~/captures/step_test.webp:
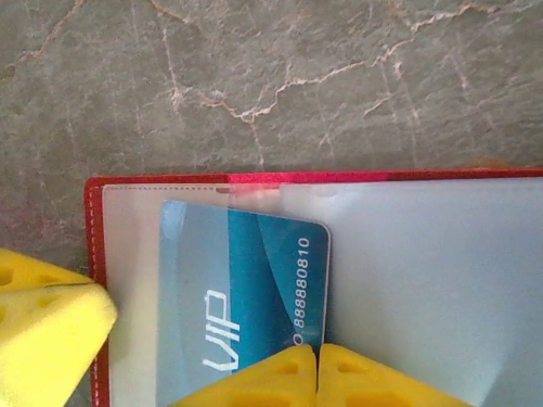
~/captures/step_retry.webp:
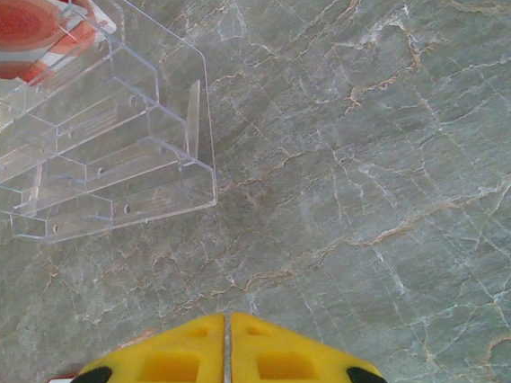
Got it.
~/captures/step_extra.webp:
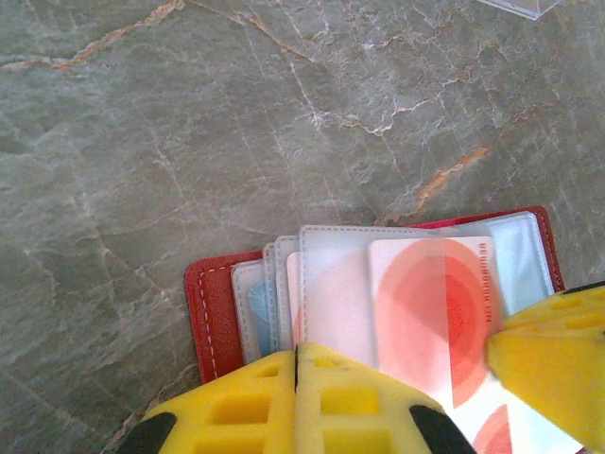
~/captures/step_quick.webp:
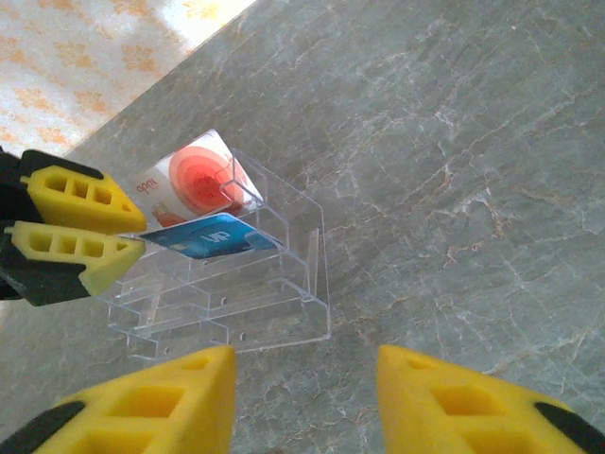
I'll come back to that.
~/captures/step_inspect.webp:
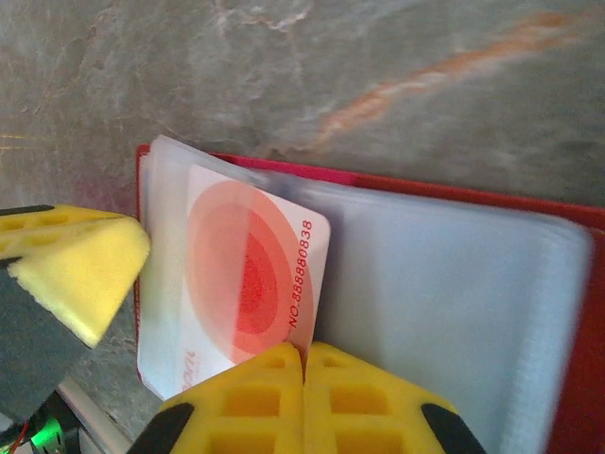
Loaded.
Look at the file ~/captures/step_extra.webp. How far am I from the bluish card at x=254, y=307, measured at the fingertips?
0.8 inches
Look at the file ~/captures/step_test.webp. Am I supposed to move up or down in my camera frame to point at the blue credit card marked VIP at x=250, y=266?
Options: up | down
up
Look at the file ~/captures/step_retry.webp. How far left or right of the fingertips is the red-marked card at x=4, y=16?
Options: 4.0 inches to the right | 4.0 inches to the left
4.0 inches to the left
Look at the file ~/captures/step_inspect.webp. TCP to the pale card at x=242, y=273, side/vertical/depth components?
0.7 inches to the left / 0.6 inches up / 0.6 inches forward
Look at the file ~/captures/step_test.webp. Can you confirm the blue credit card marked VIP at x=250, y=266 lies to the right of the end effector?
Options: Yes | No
No
